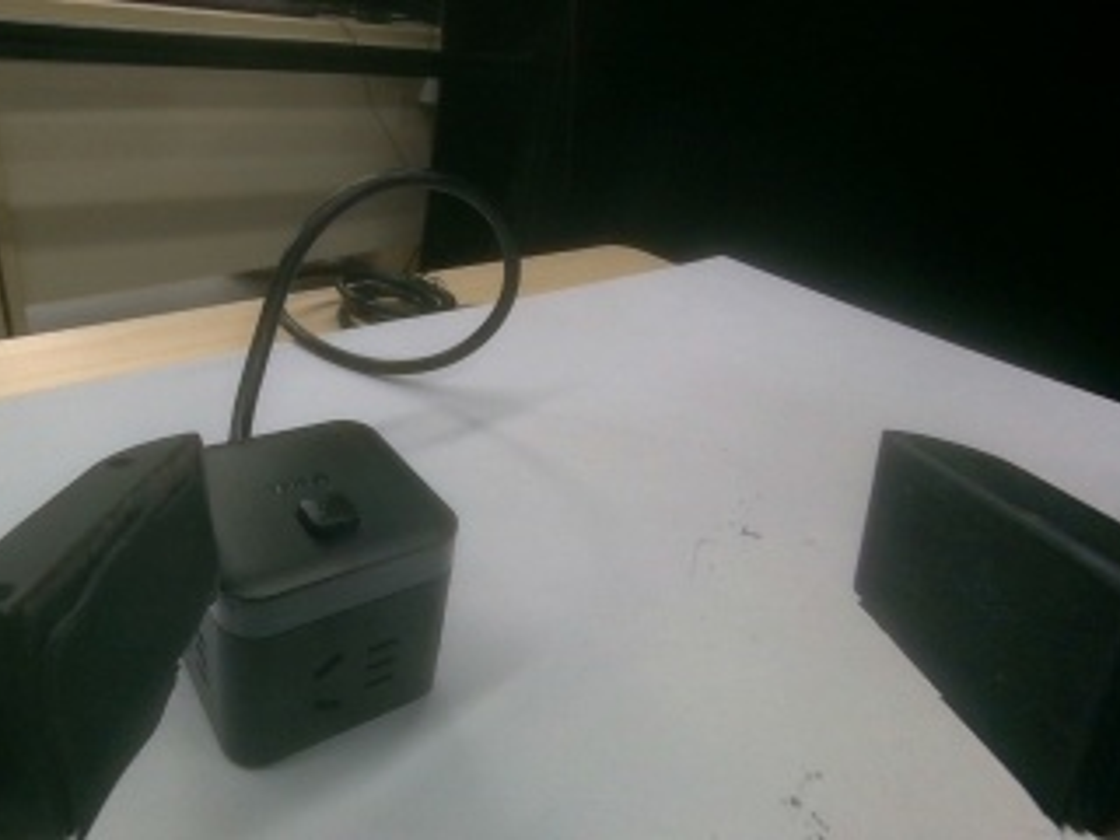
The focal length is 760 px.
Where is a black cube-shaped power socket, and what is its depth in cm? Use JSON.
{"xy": [316, 649], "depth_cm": 17.2}
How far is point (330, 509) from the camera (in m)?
0.176
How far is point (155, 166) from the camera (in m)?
1.399
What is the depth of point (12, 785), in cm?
6.1
